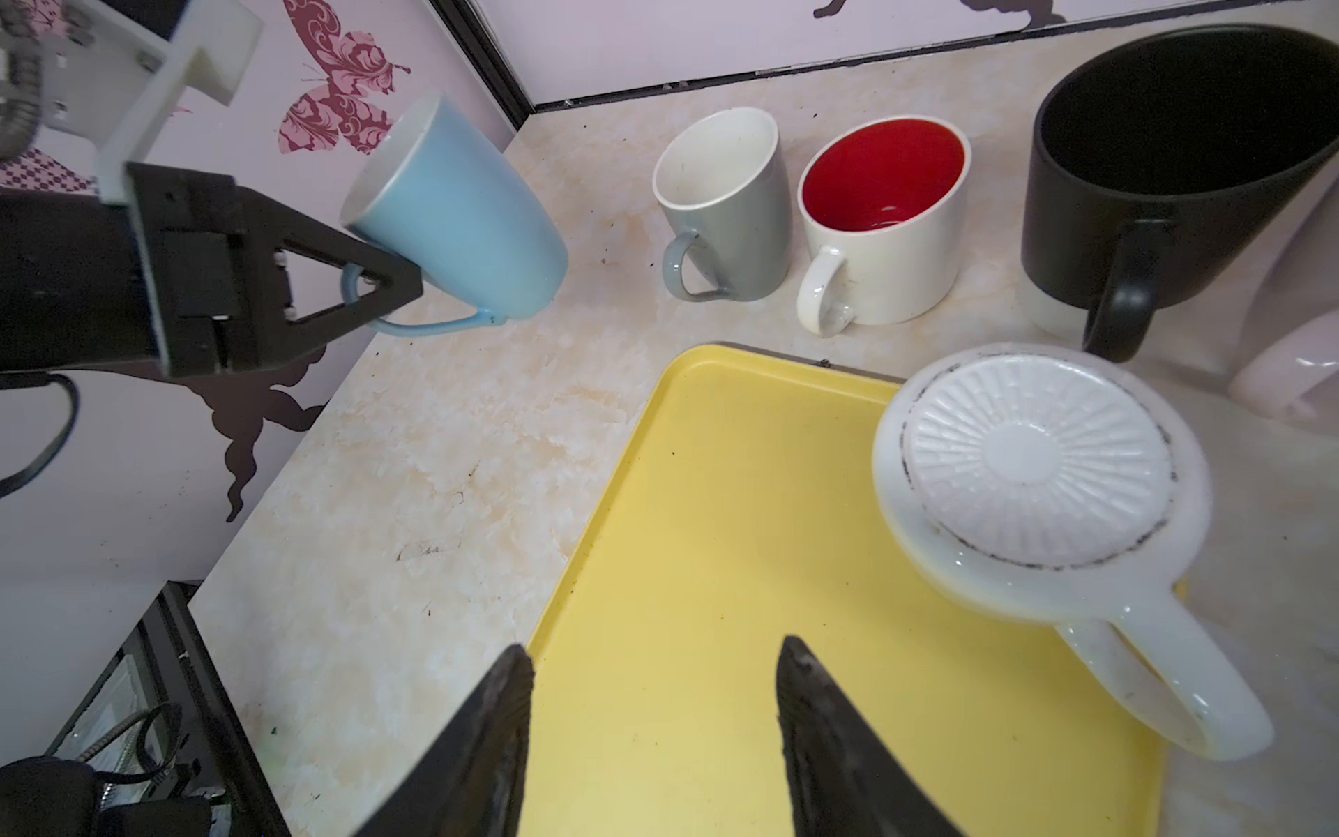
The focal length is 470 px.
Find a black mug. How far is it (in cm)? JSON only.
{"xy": [1188, 129], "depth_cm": 20.6}
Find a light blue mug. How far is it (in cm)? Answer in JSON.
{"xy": [439, 201], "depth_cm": 22.5}
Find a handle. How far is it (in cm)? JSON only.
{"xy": [1123, 312], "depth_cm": 17.6}
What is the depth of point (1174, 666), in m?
0.129
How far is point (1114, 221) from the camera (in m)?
0.181
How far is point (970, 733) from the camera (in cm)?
19.7
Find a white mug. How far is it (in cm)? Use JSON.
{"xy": [881, 199], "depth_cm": 29.3}
